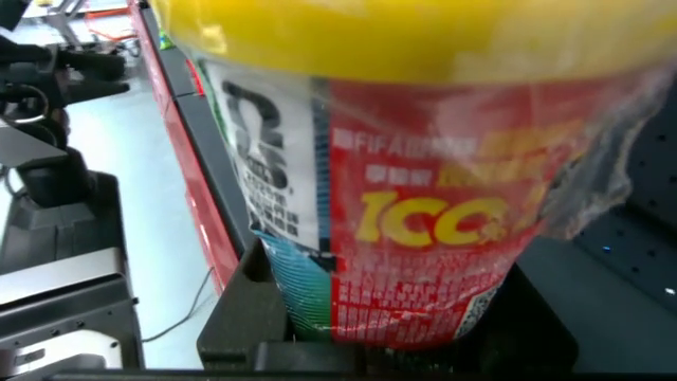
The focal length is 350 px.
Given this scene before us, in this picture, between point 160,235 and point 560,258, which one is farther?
point 160,235

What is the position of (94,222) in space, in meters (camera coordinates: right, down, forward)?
(-0.377, 0.051, 0.527)

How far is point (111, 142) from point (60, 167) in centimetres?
180.1

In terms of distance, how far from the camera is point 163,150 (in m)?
1.939

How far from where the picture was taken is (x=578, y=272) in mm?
333

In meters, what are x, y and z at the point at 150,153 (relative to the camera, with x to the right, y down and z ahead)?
(-1.057, -0.200, 1.928)

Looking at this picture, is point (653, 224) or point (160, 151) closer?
point (653, 224)

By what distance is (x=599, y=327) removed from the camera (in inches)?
11.39

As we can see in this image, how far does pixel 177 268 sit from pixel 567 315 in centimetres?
139.3

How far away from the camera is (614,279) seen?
1.074 feet

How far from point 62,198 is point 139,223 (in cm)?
114.3

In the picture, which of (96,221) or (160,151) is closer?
(96,221)

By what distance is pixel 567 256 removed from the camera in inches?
13.67

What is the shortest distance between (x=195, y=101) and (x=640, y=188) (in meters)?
0.582

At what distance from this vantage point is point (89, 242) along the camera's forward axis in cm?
49.9

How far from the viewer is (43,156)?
0.479 metres

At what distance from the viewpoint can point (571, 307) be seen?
303mm

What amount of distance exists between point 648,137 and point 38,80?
2.148 feet

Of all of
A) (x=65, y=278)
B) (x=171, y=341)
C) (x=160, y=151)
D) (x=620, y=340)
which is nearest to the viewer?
(x=620, y=340)

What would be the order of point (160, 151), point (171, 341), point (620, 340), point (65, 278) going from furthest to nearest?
point (160, 151), point (171, 341), point (65, 278), point (620, 340)

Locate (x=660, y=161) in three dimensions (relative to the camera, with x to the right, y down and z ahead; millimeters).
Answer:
(264, -23, 281)

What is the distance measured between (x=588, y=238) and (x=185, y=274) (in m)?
1.364

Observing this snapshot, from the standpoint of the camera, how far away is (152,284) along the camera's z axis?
4.377ft
